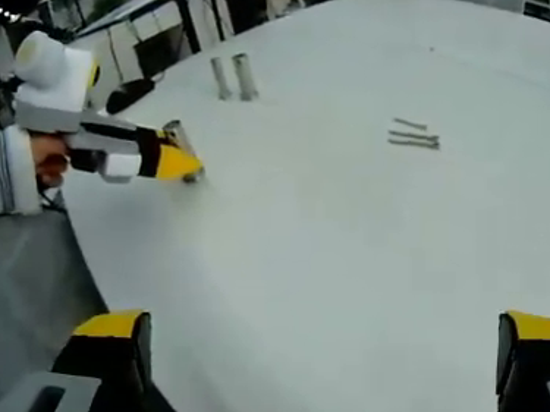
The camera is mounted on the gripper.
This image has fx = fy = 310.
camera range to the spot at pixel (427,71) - 38.6 cm
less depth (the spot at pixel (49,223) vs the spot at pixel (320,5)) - the spot at pixel (49,223)
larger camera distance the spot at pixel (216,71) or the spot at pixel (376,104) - the spot at pixel (216,71)
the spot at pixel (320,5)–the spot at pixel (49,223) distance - 92.6 cm
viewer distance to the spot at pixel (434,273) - 18.8 cm
